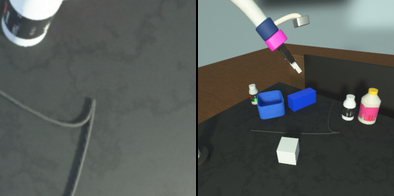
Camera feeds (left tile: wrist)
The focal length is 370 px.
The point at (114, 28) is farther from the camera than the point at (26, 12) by 10.3 centimeters.
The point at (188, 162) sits 40.3 centimeters from the camera.
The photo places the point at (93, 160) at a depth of 36.7 centimeters.
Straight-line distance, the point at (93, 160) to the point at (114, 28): 14.4 centimeters.
